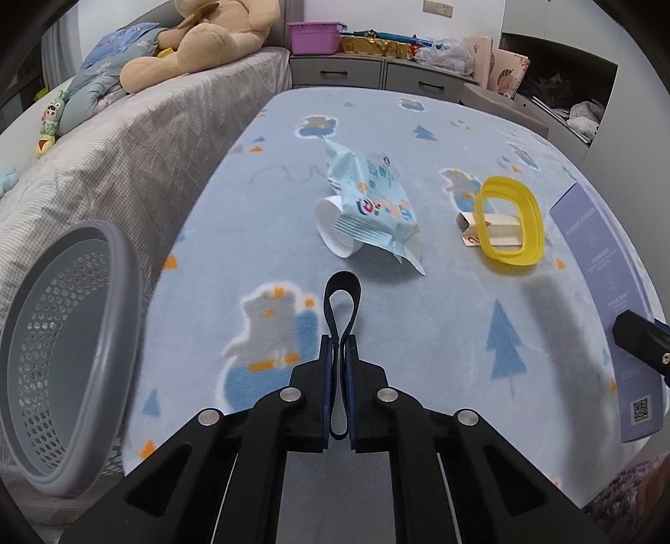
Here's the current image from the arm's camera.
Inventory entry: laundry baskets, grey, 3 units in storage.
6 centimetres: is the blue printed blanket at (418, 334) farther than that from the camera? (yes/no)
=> Yes.
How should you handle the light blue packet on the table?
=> Grip it gently, since its soft wrapper can crumple or tear.
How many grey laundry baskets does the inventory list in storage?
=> The inventory lists 3 units in storage.
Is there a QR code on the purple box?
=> Yes, there is a QR code near one end of the box.
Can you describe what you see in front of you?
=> A table covered in a blue patterned cloth holds a light blue packet, a yellow ring-shaped object and a purple box, with a grey basket and a bed with a large plush toy beside it.
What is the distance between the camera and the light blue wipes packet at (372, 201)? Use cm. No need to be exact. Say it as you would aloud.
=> Fourteen centimetres.
